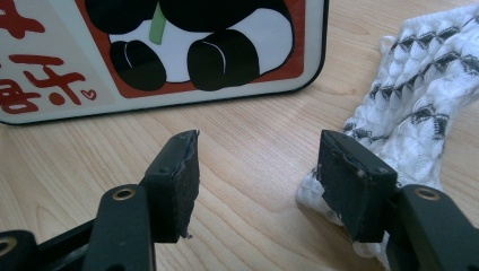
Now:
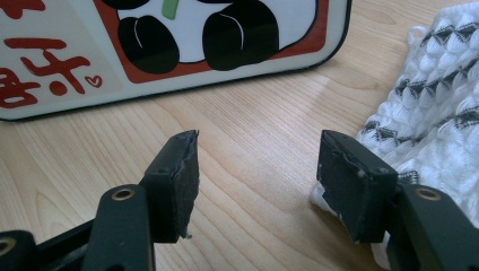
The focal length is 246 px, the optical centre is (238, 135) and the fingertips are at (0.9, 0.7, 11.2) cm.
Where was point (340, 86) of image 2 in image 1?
[321, 93]
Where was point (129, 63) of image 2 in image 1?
[120, 81]
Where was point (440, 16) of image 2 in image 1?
[403, 26]
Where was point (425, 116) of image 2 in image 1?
[394, 116]
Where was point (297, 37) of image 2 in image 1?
[277, 64]
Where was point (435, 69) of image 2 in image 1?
[401, 73]
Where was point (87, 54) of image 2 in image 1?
[82, 71]
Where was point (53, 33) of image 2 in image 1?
[52, 51]
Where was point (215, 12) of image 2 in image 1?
[197, 40]
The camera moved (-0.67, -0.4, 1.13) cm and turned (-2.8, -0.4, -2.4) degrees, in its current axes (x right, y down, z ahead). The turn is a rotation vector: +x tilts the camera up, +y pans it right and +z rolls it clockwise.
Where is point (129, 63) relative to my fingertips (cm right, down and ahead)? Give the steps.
Match in image 1: (120, 81)
Lens distortion: small
Without the rotation = (120, 81) rotated by (2.8, 0.4, 2.4) degrees = (123, 64)
Disparity in x = 123 - 129 = -6 px, too small to triangulate
Estimated depth ≈ 17.6 cm
Right of the camera = (x - centre x) × depth / focal length = (129 - 238) × 17.6 / 246 = -7.8 cm
Down from the camera = (y - centre y) × depth / focal length = (63 - 135) × 17.6 / 246 = -5.2 cm
From the fingertips = (right, down, depth) - fingertips = (-7.8, -5.2, 17.6) - (0.9, 0.7, 11.2) = (-8.7, -5.9, 6.4) cm
If I closed now, would that point be between the fingertips? no
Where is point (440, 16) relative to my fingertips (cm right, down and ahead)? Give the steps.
Match in image 1: (403, 26)
Lens distortion: small
Without the rotation = (403, 26) rotated by (2.8, 0.4, 2.4) degrees = (414, 18)
Disparity in x = 414 - 440 = -26 px
Pixels from centre = 414 - 238 = 176 px
Depth = (focal length × move right - pixels from centre × move ahead) / disparity = (246 × (-0.67) - 176 × 1.13) / (-26) = (-164.82 - 198.88) / (-26) = -363.7 / (-26) = 14.0 cm
Right of the camera = (x - centre x) × depth / focal length = (440 - 238) × 14.0 / 246 = 11.5 cm
Down from the camera = (y - centre y) × depth / focal length = (16 - 135) × 14.0 / 246 = -6.8 cm
From the fingertips = (right, down, depth) - fingertips = (11.5, -6.8, 14.0) - (0.9, 0.7, 11.2) = (10.6, -7.5, 2.8) cm
If I closed now, would that point be between the fingertips? no
